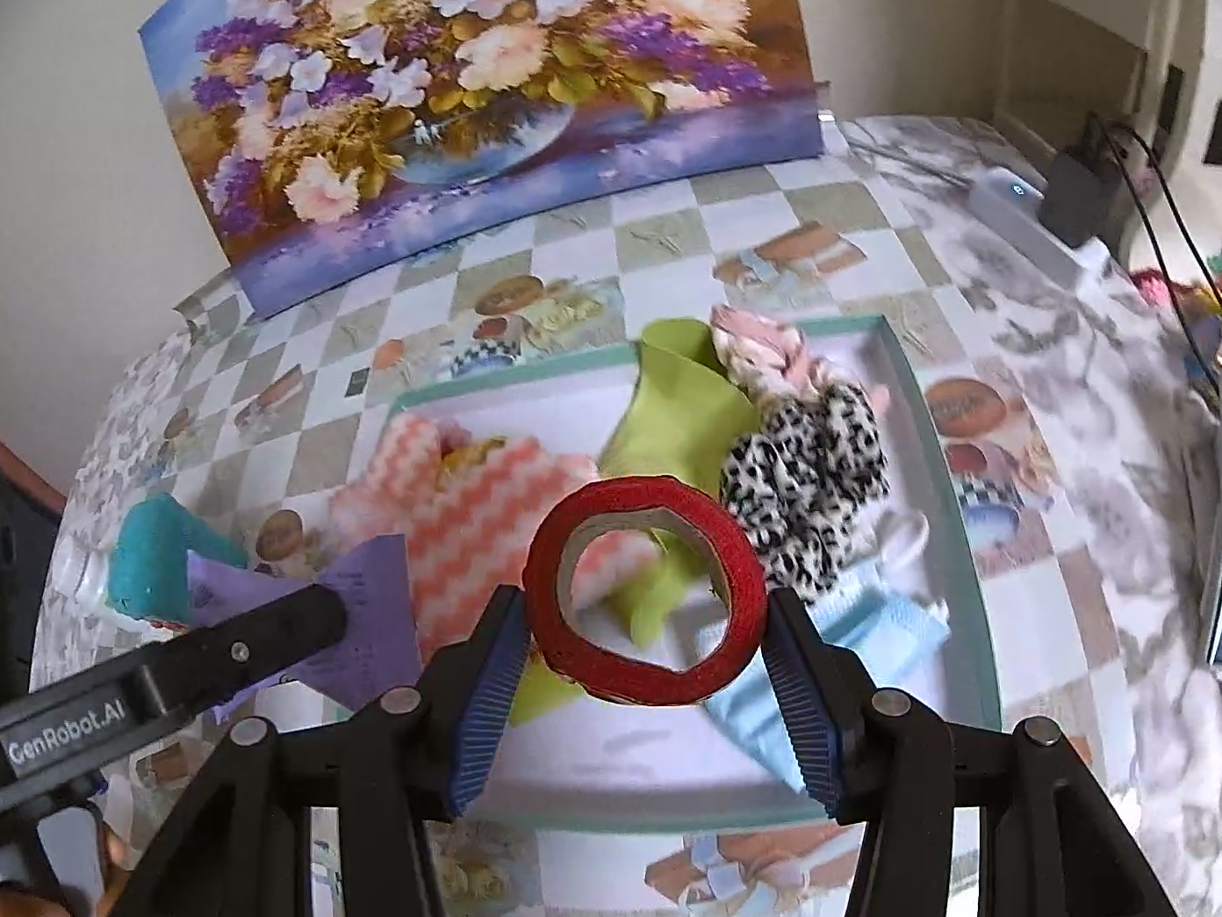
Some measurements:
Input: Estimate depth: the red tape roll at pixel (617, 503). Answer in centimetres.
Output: approx. 12.6 cm
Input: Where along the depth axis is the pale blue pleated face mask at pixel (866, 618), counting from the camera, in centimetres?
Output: approx. 18.9 cm
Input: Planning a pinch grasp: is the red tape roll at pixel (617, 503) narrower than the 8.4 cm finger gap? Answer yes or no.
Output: yes
